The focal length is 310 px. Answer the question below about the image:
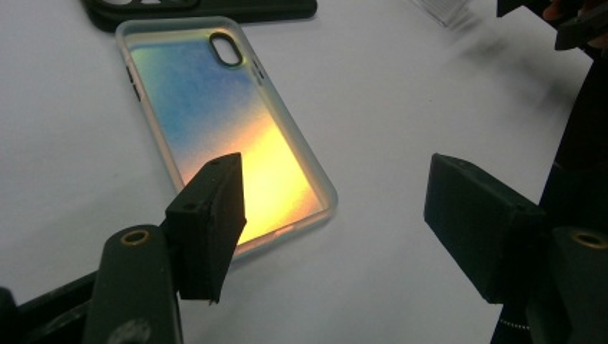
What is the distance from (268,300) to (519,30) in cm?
46.7

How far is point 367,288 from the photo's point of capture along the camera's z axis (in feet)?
0.50

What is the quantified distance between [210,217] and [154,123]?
0.11 m

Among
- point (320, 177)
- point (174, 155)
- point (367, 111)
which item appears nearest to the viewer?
point (174, 155)

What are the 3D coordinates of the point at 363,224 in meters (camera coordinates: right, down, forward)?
(0.034, 0.029, 0.172)

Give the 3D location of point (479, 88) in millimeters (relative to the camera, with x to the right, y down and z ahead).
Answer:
(168, -79, 293)

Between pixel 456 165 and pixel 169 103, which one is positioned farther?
pixel 169 103

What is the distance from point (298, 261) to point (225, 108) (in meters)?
0.10

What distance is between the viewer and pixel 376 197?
18.4cm

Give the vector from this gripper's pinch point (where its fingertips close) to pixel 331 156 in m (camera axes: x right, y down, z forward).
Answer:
(0.007, -0.015, 0.076)

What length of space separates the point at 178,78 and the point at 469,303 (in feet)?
0.68

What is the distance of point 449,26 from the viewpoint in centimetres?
33.8

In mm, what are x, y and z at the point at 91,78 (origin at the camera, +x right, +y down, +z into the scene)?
(-110, -48, 159)

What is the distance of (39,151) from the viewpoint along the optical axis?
134mm

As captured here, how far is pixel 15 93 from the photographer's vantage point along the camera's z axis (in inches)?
5.61

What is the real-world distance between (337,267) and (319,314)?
24 millimetres

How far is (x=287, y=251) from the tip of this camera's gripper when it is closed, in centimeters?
5.2

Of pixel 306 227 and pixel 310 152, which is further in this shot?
pixel 310 152

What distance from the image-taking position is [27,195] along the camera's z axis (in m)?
0.12

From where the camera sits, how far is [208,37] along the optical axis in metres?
0.20

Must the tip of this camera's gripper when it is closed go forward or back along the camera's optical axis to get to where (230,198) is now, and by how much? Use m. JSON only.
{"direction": "back", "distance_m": 0.025}

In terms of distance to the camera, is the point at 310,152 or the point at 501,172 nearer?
the point at 310,152

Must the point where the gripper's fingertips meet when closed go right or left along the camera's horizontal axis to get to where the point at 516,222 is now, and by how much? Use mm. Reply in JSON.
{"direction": "right", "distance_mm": 37}

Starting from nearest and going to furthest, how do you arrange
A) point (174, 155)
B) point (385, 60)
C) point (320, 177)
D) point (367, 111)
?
point (174, 155), point (320, 177), point (367, 111), point (385, 60)

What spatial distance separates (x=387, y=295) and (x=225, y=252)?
10.5 cm

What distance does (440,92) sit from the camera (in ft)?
0.87

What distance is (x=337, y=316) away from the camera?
14.2 centimetres
